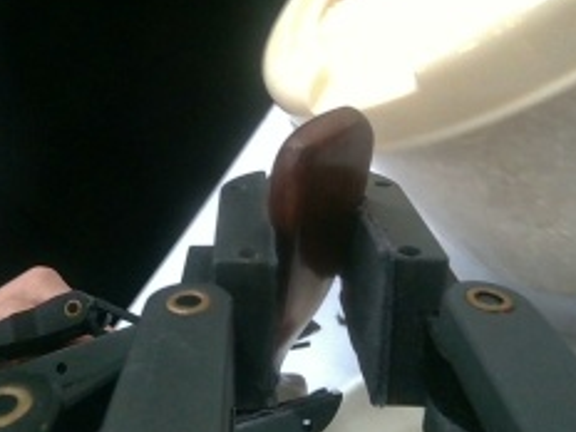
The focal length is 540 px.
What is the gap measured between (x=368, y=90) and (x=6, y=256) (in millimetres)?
1079

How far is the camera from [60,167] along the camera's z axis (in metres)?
1.092

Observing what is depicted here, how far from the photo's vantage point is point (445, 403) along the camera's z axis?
0.072 meters

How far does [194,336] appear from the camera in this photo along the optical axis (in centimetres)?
6.4

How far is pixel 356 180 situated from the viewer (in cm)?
9.1

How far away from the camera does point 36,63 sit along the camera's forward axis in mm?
1044

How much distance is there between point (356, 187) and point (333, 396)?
0.220ft

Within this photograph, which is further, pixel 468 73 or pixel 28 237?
pixel 28 237

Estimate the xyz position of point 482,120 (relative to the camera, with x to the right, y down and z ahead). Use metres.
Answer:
(0.048, -0.024, 0.136)

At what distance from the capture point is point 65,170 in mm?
1099

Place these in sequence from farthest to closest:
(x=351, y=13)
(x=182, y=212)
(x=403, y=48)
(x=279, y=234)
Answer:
(x=182, y=212) > (x=351, y=13) > (x=403, y=48) > (x=279, y=234)

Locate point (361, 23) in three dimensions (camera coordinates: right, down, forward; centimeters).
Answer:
(2.7, -7.2, 19.9)

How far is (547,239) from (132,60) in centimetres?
112.1

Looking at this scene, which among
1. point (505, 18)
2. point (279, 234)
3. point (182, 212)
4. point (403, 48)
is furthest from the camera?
point (182, 212)

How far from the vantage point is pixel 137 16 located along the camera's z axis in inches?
45.38

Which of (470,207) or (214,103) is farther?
(214,103)

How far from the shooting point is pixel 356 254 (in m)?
0.090

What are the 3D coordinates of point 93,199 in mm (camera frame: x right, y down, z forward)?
(-420, -35, 1137)

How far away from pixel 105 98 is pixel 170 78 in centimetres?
15.8

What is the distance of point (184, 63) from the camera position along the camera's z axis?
122.6 cm

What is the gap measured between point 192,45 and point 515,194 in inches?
45.97

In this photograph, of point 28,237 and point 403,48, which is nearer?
point 403,48

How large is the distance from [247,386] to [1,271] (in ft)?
3.683
